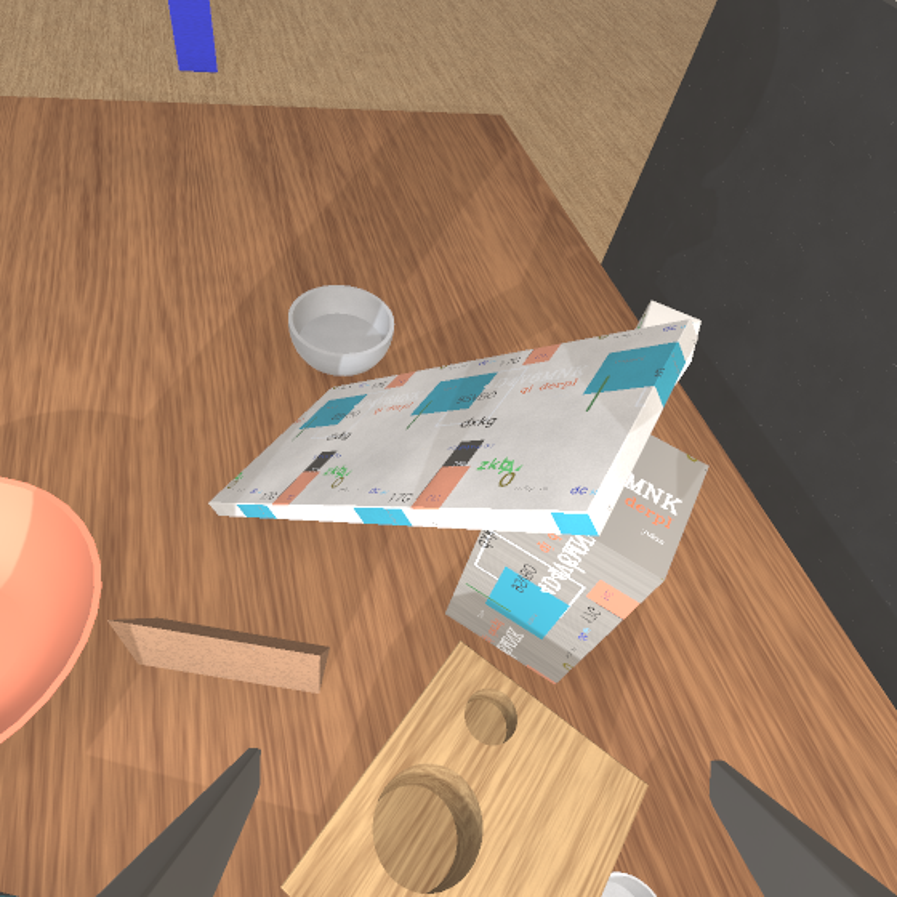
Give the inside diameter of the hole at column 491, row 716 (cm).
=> 2.3 centimetres.
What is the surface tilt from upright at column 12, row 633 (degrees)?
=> 90 deg.
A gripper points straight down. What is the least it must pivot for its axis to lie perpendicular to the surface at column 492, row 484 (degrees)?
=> 43 deg.
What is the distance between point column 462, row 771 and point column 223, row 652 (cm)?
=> 11.5 centimetres.
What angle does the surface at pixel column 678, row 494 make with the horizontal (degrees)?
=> 0 deg.
